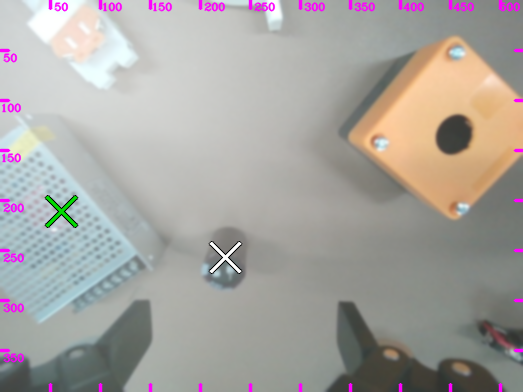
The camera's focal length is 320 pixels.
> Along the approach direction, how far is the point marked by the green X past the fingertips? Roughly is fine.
approx. 2 inches
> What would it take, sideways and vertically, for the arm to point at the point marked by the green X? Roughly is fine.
left by 5 inches, up by 2 inches
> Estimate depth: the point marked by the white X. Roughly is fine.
approx. 8 inches
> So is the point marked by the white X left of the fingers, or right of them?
left
